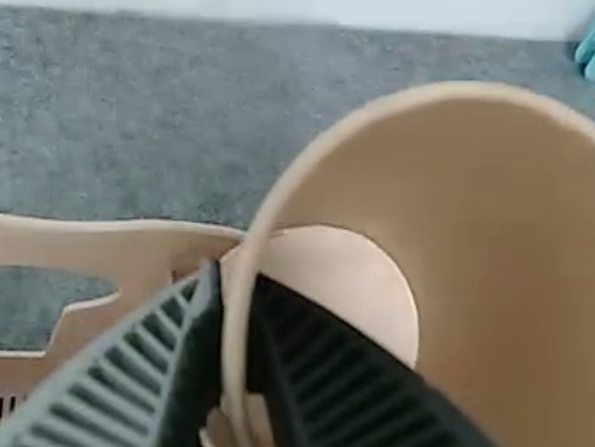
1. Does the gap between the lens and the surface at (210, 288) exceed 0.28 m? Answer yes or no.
no
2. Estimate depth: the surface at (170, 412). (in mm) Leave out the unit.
101
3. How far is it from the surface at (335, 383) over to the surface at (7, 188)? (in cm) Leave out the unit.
29.8
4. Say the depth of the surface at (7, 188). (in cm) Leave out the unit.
36.8
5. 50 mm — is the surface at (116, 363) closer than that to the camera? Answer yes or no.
no
